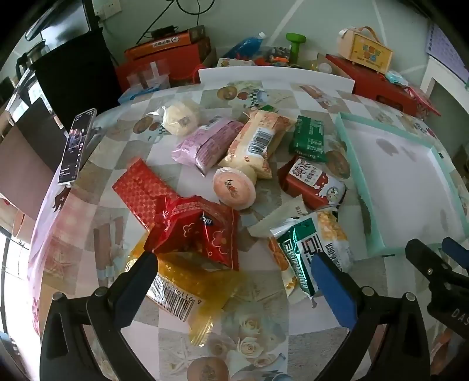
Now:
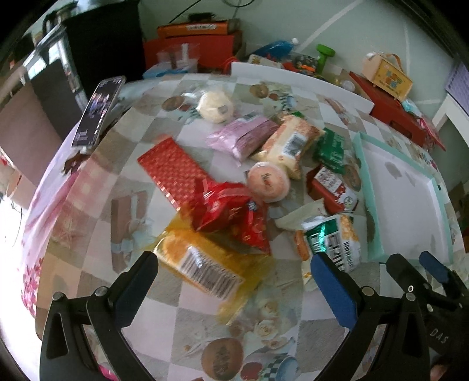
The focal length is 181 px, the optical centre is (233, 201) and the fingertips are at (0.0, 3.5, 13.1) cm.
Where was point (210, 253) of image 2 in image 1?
[167, 274]
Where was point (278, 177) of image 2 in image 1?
[241, 181]
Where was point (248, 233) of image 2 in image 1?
[210, 249]
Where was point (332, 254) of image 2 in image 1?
[310, 261]
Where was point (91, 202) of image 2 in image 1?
[76, 233]
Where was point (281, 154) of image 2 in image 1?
[246, 154]
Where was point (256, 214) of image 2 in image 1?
[214, 228]
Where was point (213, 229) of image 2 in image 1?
[172, 248]
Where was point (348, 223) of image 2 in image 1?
[328, 221]
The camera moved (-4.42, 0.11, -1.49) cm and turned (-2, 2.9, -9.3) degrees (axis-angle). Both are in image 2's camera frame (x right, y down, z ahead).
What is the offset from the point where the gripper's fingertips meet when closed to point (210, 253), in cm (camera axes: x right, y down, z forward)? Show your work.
Same point in image 1: (167, 274)
Lens distortion: too large to triangulate
Estimated depth ≈ 12.9 cm
Right of the camera = (x - centre x) * depth / focal length = (210 - 233) * 12.9 / 181 = -1.6 cm
Down from the camera = (y - centre y) * depth / focal length = (253 - 201) * 12.9 / 181 = 3.7 cm
Offset = (right, down, depth) - fingertips = (-1.6, 3.7, 12.9) - (0.0, 3.5, 13.1) = (-1.6, 0.2, -0.2) cm
If I closed now, would that point be between the fingertips? yes
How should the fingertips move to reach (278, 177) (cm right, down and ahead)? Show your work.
Same point in image 1: (241, 181)
Lens distortion: small
Corrected for the turn = (241, 181) rotated by (2, -2.9, 9.3) degrees = (236, 175)
Disparity in x = 236 - 278 = -42 px
Pixels from centre = 236 - 233 = 3 px
Depth = (focal length * move right - pixels from centre * move ahead) / disparity = (181 * (-4.42) - 3 * (-1.49)) / (-42) = (-800.02 - (-4.47)) / (-42) = -795.55 / (-42) = 18.9 cm
Right of the camera ≈ 4.8 cm
Down from the camera ≈ -2.7 cm
Offset = (right, down, depth) - fingertips = (4.8, -2.7, 18.9) - (0.0, 3.5, 13.1) = (4.8, -6.2, 5.8) cm
If I closed now, would that point be between the fingertips? no
